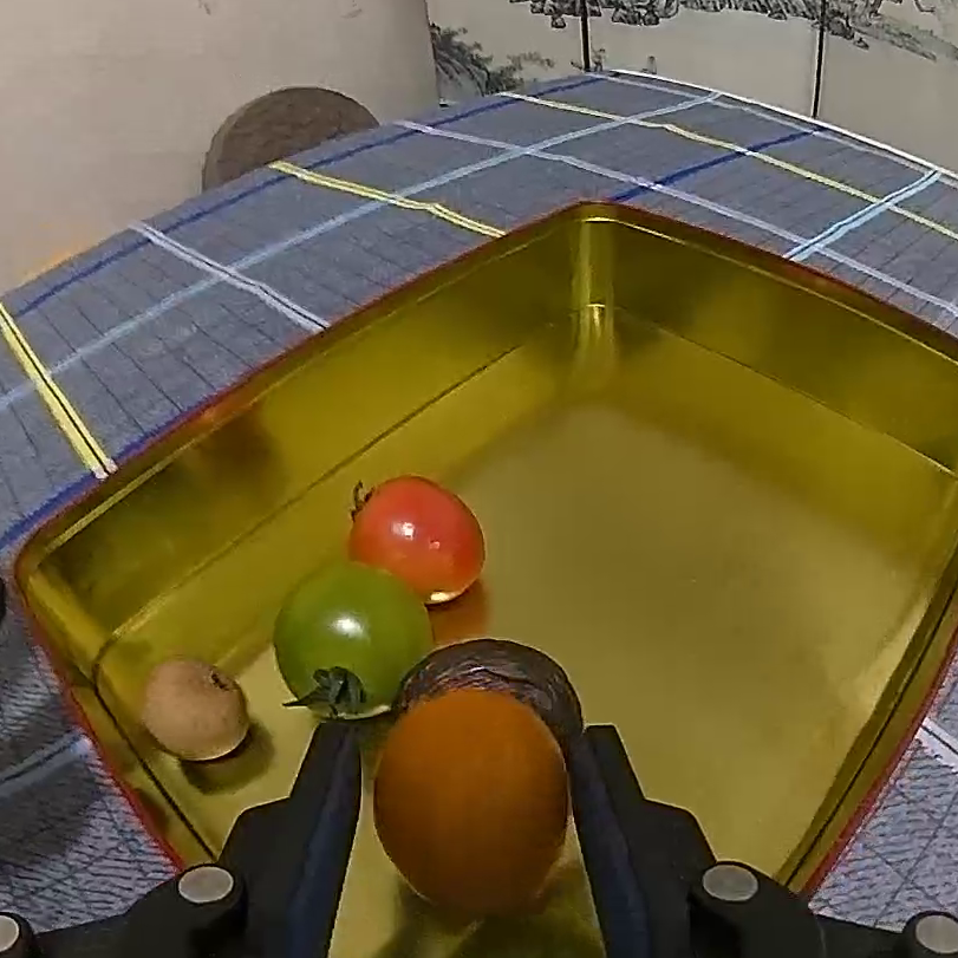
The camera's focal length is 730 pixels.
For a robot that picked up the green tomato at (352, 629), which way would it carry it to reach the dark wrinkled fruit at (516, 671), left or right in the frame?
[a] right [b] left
a

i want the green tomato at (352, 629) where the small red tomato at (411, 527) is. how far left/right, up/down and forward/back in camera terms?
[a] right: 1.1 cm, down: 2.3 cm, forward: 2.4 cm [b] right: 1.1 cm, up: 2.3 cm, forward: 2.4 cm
b

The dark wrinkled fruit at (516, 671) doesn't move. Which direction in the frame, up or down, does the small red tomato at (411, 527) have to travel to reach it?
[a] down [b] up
a

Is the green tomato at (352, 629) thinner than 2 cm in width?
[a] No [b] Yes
a

